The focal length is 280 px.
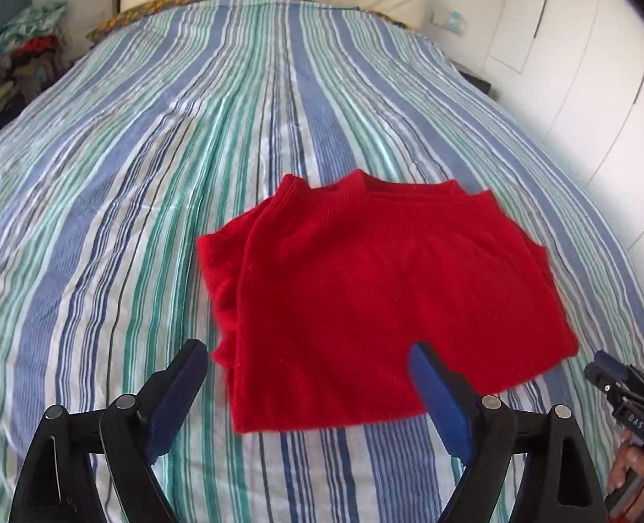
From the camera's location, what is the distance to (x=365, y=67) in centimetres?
72.0

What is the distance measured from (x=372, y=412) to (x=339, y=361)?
0.046m

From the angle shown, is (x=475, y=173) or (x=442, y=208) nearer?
(x=442, y=208)

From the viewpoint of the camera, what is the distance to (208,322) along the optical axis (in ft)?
0.671

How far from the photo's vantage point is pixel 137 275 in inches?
8.40

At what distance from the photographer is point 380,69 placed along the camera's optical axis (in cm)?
72.5

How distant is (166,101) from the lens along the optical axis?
43.4 cm

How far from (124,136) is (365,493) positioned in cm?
54.0

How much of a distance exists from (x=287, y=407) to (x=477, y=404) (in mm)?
136

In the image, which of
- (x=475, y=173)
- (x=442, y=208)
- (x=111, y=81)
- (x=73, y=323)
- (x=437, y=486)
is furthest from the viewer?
(x=111, y=81)

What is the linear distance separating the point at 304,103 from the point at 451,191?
31.9cm

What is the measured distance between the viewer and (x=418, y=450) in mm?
163

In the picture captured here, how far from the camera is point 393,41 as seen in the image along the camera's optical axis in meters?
0.918

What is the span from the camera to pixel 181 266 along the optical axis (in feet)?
0.745

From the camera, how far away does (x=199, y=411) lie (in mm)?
161

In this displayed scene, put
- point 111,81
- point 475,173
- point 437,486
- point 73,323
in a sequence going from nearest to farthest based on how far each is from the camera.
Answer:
point 437,486
point 73,323
point 475,173
point 111,81

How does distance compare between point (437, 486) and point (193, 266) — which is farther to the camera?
point (193, 266)

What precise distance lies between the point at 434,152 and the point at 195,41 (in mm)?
974

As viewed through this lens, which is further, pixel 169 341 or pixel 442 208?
pixel 442 208

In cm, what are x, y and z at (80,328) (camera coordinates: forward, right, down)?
(17.2, -20.7, 5.8)

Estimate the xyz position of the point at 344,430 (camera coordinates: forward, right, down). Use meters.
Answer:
(0.170, 0.017, 0.116)

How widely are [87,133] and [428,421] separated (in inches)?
25.57

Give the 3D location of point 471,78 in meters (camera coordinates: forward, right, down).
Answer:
(1.172, 0.851, -1.017)
